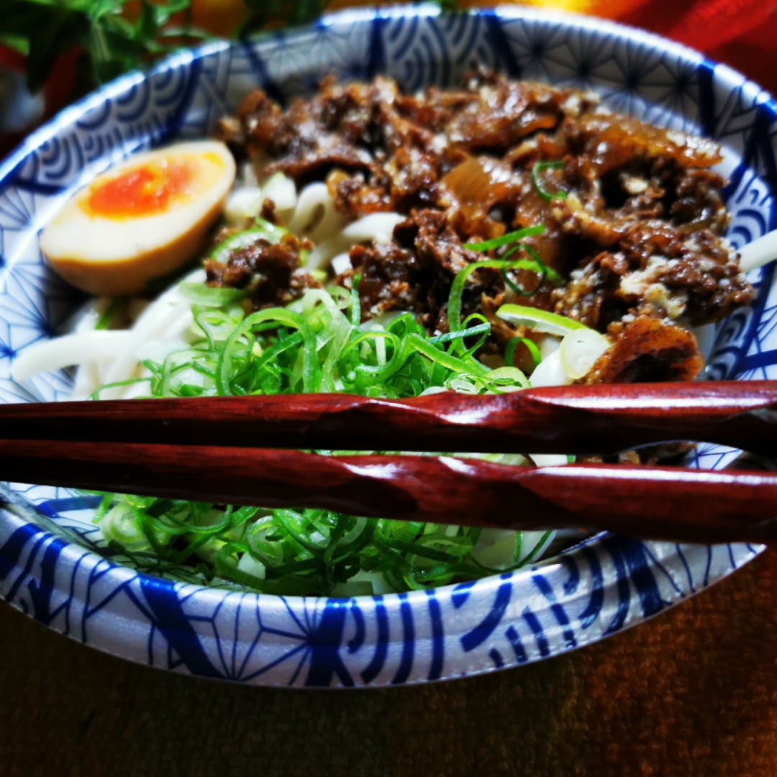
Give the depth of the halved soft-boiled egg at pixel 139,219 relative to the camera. 24.7 centimetres.
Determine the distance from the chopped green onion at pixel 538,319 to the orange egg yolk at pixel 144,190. 10.8 centimetres.
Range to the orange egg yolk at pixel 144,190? 25.2 centimetres.
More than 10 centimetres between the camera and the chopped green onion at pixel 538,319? Yes.
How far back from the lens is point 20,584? 18.5 centimetres.
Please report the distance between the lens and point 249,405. 18.1 centimetres.
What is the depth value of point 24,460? 18.5 centimetres.
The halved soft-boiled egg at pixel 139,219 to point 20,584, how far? 10.1 centimetres.
